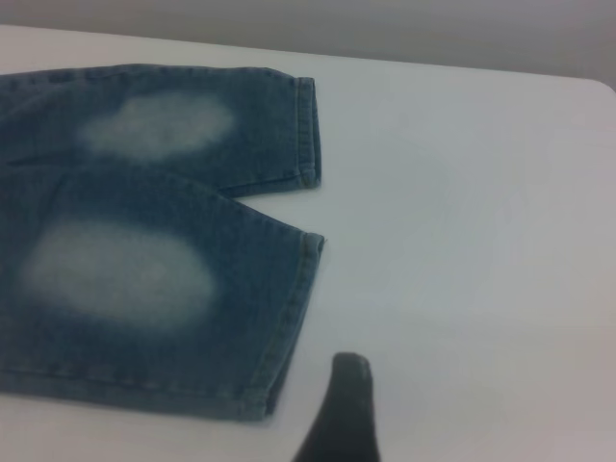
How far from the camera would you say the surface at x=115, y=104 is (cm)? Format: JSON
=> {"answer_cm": 62.8}
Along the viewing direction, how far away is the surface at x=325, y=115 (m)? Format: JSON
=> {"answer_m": 0.635}
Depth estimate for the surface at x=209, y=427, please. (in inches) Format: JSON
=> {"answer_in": 16.4}
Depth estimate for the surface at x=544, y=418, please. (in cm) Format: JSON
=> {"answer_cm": 42.3}
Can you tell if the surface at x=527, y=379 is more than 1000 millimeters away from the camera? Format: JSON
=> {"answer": false}
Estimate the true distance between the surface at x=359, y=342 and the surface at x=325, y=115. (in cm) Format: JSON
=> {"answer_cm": 27.8}
